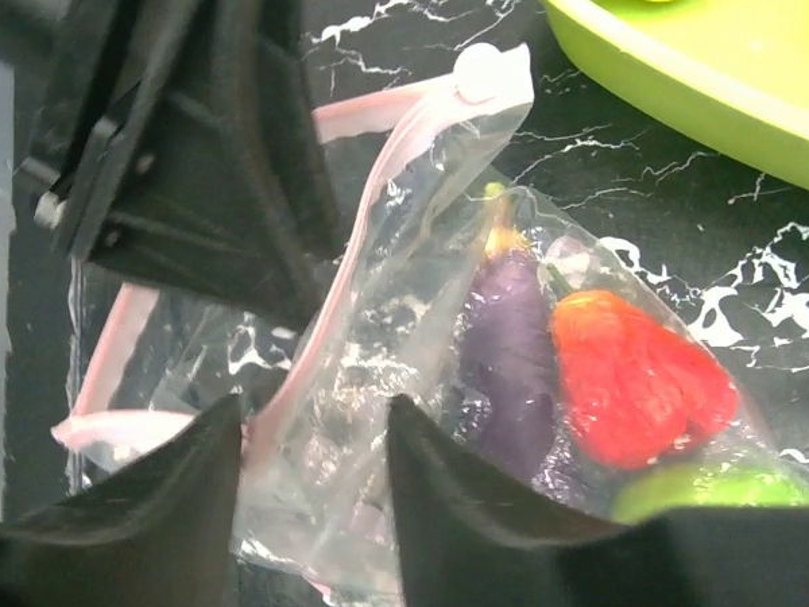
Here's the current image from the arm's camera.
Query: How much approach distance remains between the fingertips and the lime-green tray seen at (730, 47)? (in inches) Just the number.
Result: 7.7
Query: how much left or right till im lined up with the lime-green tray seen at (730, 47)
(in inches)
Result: right by 7.9
